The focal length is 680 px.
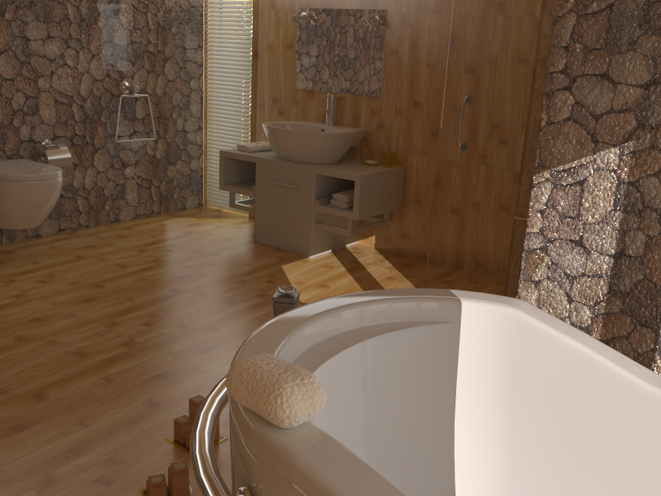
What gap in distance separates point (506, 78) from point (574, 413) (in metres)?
2.11

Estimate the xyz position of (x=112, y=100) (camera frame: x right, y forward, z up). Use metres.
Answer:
(-1.44, 4.54, 0.98)

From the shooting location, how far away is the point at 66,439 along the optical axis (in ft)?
7.15

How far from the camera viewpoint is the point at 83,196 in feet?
14.8

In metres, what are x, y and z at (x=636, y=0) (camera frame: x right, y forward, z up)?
(1.00, 2.19, 0.81)

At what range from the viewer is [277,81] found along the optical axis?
476 cm

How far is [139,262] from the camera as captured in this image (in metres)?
3.97

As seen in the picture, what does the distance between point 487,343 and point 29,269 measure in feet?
9.70

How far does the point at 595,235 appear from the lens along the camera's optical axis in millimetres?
2411

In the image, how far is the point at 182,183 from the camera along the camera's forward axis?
517cm

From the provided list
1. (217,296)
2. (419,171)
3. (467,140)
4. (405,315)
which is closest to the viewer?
(405,315)

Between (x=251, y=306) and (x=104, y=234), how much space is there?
1615 mm

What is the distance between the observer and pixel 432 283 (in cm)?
344

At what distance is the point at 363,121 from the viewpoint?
14.4 ft

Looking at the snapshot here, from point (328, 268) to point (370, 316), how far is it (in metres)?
2.51

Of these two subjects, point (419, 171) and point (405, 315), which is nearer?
point (405, 315)

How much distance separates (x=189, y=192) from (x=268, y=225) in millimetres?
1132

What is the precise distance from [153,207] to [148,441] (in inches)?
120

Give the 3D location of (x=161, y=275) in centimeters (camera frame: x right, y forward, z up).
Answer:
(-93, 377, -15)

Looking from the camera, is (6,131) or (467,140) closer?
(467,140)

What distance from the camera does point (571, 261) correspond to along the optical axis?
8.15 feet

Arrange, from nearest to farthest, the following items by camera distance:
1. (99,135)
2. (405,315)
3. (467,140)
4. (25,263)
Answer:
(405,315) < (467,140) < (25,263) < (99,135)

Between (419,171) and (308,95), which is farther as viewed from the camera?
(308,95)
